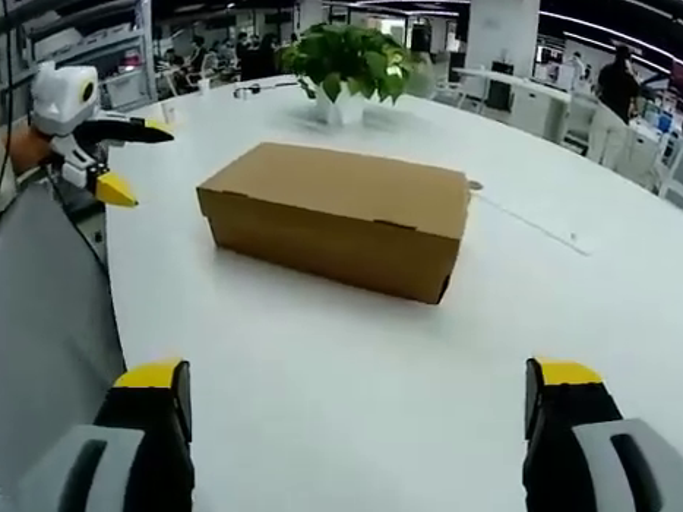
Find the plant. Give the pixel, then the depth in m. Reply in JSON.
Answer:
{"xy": [354, 60], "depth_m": 0.646}

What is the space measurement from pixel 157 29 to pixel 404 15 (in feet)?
17.033

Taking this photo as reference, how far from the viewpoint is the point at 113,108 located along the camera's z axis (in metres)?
1.651

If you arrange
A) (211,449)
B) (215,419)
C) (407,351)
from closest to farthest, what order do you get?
1. (211,449)
2. (215,419)
3. (407,351)

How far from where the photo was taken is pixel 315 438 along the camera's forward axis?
21.2cm

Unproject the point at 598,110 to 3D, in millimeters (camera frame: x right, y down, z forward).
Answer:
(2121, -1150, 1660)

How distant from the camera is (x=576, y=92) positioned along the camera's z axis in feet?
6.426

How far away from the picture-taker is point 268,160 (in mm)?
384

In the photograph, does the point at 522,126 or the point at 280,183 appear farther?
the point at 522,126

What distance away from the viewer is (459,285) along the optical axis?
33.7 centimetres

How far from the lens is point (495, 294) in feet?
1.063

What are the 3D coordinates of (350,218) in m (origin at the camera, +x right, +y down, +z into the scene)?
(0.008, -0.034, 0.281)

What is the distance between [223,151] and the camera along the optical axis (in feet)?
2.181

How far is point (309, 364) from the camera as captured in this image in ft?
0.868

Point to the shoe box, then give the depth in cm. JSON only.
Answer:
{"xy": [334, 215], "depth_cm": 28.5}

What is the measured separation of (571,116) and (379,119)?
2.572 m

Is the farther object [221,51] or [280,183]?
[221,51]

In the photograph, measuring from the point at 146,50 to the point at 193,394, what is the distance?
2.353 metres

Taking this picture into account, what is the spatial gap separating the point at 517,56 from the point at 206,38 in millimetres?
6077
